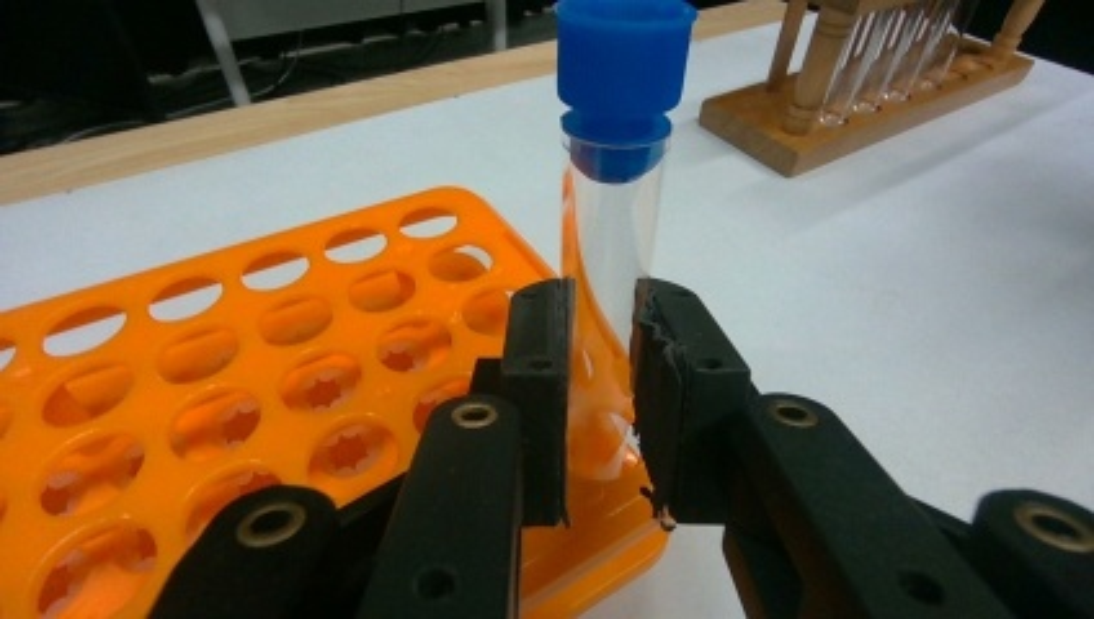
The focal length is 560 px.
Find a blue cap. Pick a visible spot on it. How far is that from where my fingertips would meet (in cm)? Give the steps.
Where the fingertips would meet: at (594, 347), depth ≈ 11.4 cm
Blue cap: at (625, 37), depth ≈ 5.4 cm
Ahead = object depth - fingertip depth = 5.4 - 11.4 = -6.0 cm
Right of the fingertips ≈ -0.2 cm
Down from the fingertips ≈ -3.4 cm
Straight-line distance = sqrt(ahead^2 + right^2 + down^2) = sqrt((-6.0)^2 + (-0.2)^2 + (-3.4)^2) = 6.9 cm
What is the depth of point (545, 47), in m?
0.450
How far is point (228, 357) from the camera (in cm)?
13.3
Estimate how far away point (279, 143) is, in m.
0.294
